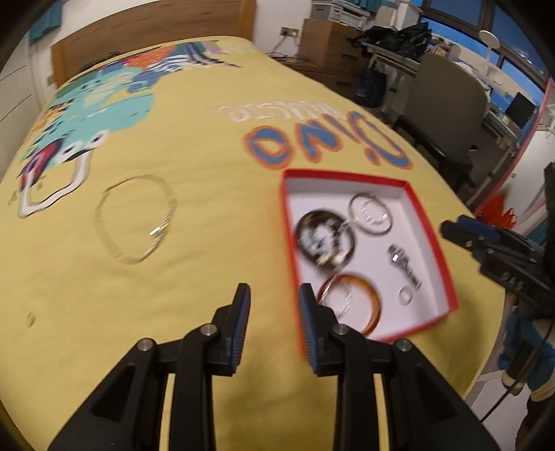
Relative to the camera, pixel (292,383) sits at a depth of 15 centimeters.
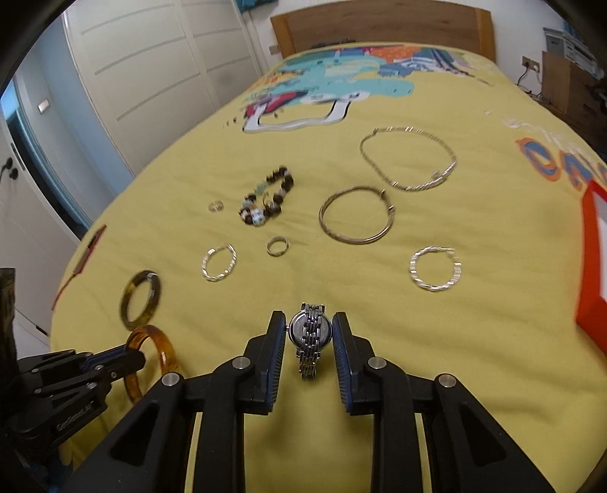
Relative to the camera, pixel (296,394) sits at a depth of 13 centimeters.
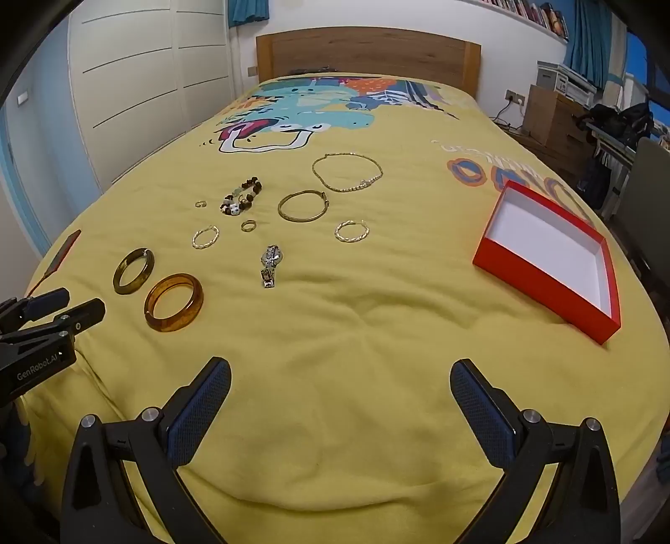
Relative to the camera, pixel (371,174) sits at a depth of 38 centimeters.
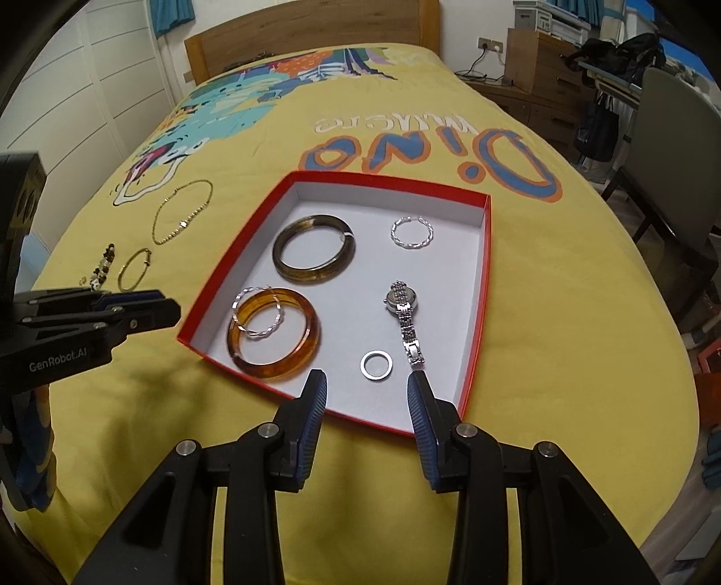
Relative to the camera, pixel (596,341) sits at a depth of 17 centimeters.
